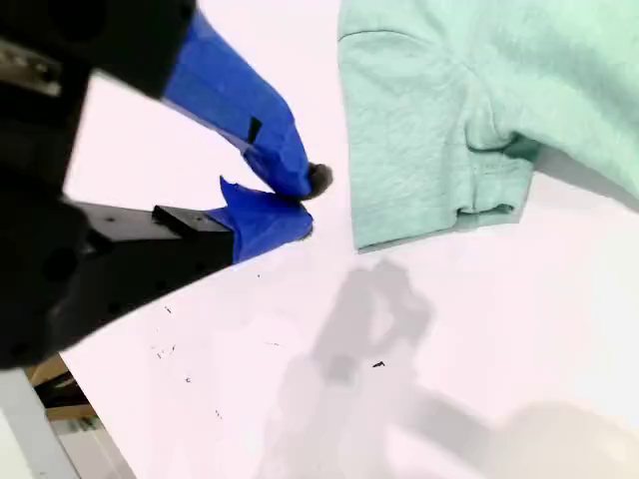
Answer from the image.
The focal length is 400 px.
Estimate depth: the tshirt at (x=449, y=120). If it isn't there, say "NOT_FOUND". Answer: 13.1 centimeters
What's the camera depth reading for the spot at pixel (x=338, y=276)? Answer: 16.4 centimeters
